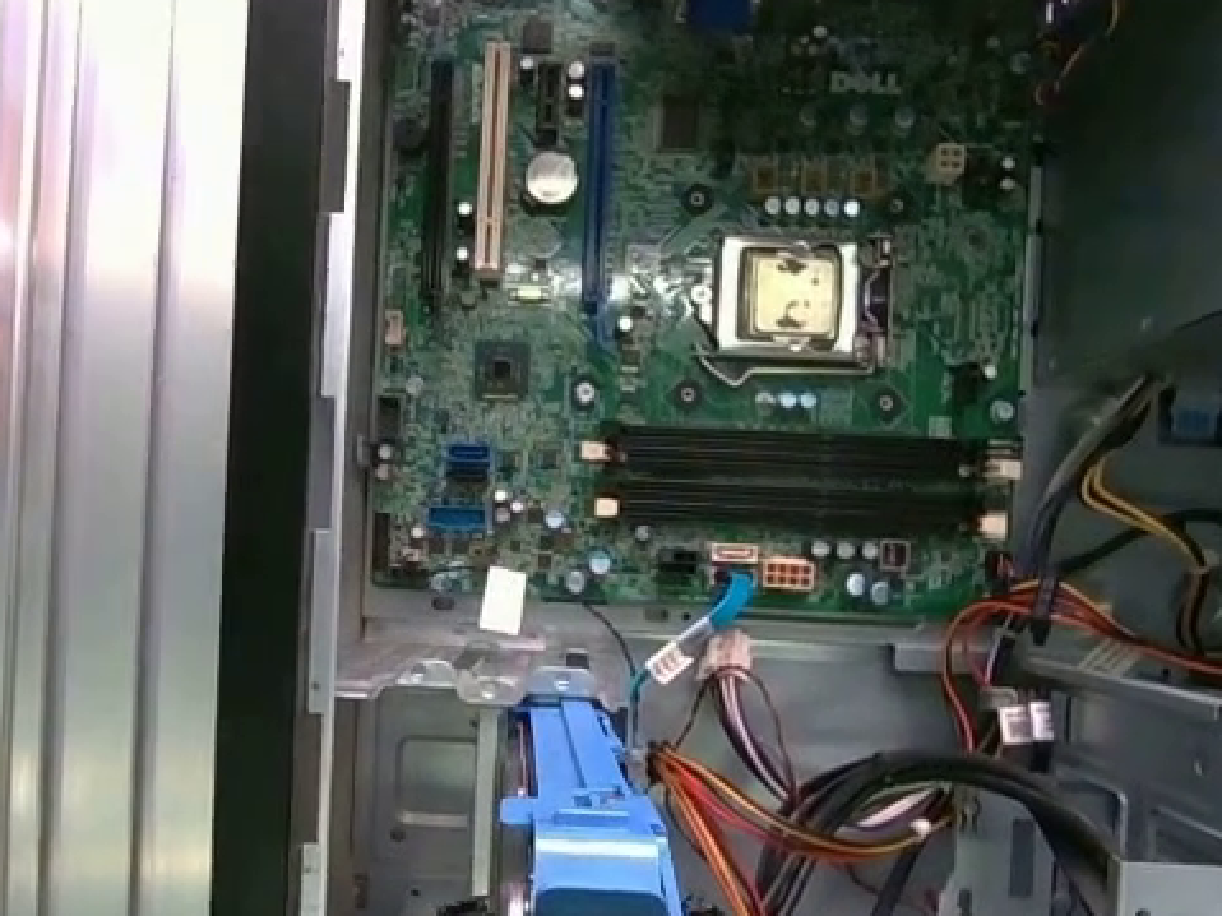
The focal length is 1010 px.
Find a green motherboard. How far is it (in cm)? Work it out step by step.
Location: (702, 330)
Edges: (382, 274), (1022, 308)
Span in the image = √((1022 − 382)² + (308 − 274)²) = 641 px
Actual span ≈ 24.4 cm
Depth = focal length × actual span ÷ span in the image = 1010 × 24.4 ÷ 641 = 38.4 cm
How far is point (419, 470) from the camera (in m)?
0.391
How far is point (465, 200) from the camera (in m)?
0.386
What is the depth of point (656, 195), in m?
0.385
